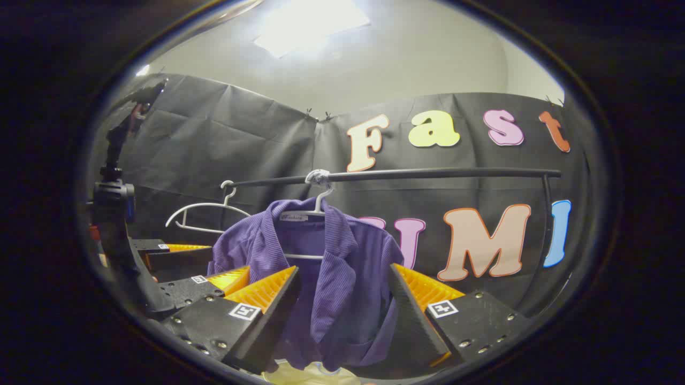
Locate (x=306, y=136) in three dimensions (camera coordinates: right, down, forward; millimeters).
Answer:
(-246, -452, 1031)

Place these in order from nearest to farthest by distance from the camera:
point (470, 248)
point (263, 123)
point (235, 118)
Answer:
point (470, 248) < point (235, 118) < point (263, 123)

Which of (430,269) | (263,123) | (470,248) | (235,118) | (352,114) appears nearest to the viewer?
(470,248)

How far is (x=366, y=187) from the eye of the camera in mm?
773

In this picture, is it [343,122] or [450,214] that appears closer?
[450,214]

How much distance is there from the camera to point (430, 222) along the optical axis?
0.562 m

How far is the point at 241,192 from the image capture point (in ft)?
2.101

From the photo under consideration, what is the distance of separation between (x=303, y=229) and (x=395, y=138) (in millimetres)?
690

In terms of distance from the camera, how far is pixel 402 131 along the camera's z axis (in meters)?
0.756

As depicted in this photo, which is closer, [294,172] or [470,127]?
[470,127]

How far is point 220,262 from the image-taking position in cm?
22.3

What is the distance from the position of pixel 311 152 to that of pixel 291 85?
2.129ft

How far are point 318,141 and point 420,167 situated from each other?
0.710 metres

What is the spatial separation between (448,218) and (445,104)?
681mm

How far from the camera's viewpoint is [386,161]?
2.475 feet

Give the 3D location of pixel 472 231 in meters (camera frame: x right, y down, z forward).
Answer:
(0.432, 0.133, 0.445)

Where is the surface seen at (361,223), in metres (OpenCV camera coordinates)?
(0.037, 0.064, 0.358)

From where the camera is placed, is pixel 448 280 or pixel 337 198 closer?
pixel 448 280

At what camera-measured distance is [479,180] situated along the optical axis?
0.489 meters

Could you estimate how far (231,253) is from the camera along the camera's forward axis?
24.3 centimetres

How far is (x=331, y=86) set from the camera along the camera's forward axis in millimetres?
987

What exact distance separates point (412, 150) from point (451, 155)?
0.180 metres

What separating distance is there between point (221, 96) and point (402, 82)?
1096 mm
